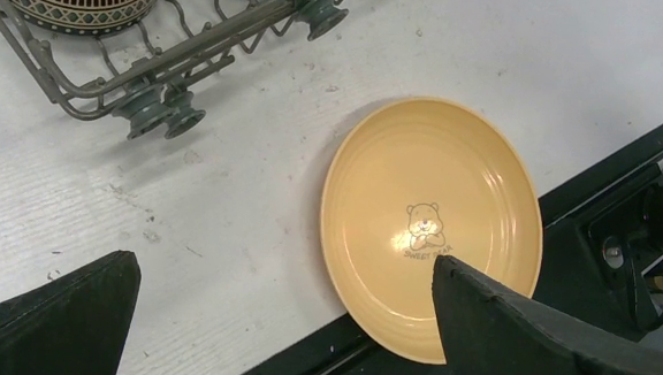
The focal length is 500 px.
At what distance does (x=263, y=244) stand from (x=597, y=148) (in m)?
0.357

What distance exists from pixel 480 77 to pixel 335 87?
0.146 m

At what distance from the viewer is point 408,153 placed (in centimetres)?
40.1

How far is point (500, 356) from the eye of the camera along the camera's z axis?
0.099 metres

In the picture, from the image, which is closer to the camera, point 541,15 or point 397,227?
point 397,227

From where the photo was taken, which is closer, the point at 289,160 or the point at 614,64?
the point at 289,160

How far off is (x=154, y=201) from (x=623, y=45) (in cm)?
50.7

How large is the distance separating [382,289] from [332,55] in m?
0.183

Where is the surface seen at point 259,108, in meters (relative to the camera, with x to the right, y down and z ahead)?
(-0.052, -0.056, 0.359)

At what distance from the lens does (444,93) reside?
434mm

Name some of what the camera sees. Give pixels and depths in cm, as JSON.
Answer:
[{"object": "yellow plate", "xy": [432, 222], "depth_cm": 40.2}]

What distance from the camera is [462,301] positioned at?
0.122 meters

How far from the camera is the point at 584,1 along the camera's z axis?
532 millimetres

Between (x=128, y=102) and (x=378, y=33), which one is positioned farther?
(x=378, y=33)

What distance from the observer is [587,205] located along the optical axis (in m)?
0.489

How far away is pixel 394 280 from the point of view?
14.87 inches

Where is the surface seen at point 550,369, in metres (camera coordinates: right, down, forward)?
(0.034, 0.029, 0.079)

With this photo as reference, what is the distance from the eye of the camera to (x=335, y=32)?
1.303 feet
